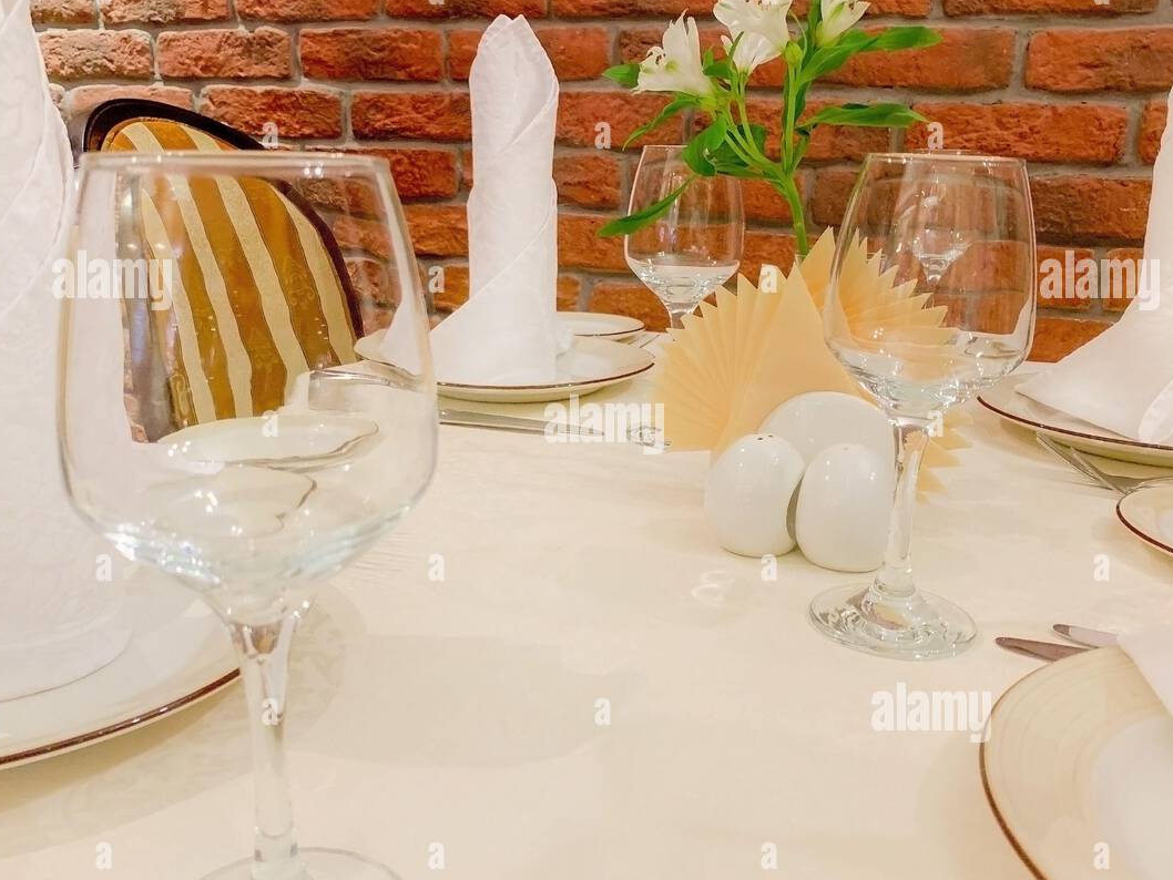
* **the flower arrangement camera distance:** 92.8 cm
* **the silver cutlery seen at (1112, 478) distance from viewpoint:** 85.1 cm
* **the flower arrangement width across:** 16.6 cm
* **3D distance between the flower arrangement seen at (733, 75) and the silver cutlery seen at (1112, 478):** 34.1 cm
